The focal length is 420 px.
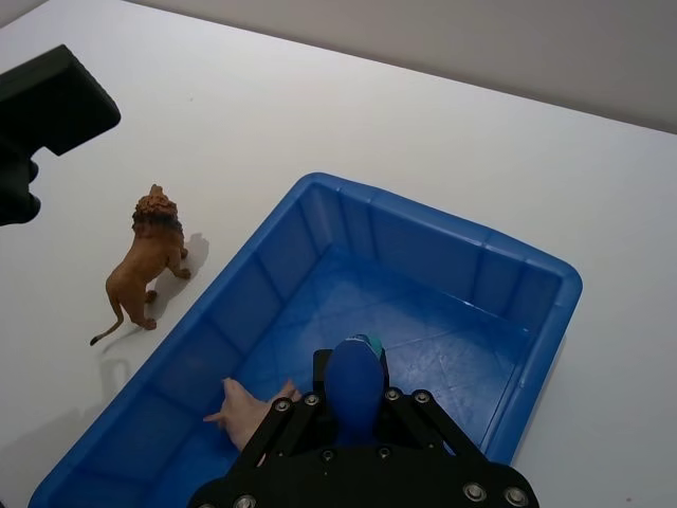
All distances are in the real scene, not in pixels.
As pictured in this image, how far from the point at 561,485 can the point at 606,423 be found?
0.045 m

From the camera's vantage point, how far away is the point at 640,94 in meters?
0.348

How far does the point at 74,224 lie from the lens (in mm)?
392

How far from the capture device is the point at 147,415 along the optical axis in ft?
0.752

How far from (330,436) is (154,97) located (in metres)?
0.470

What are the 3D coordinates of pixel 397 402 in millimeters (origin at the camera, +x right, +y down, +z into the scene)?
(21, 52, 146)

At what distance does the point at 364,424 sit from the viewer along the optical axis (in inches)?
5.67

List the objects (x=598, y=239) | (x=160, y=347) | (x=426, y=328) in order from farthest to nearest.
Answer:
(x=598, y=239) > (x=426, y=328) > (x=160, y=347)

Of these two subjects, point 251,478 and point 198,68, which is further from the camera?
point 198,68

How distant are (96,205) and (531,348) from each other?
395mm

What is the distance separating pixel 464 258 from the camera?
0.813ft

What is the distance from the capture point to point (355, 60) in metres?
0.466

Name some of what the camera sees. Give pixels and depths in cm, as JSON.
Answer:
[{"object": "box", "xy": [423, 260], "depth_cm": 27.4}]

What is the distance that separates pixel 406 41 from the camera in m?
0.440

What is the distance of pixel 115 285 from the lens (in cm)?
28.6

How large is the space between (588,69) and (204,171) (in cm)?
35.9

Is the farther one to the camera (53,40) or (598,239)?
(53,40)

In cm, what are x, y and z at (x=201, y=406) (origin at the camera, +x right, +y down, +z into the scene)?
(-8.6, 9.7, 26.5)
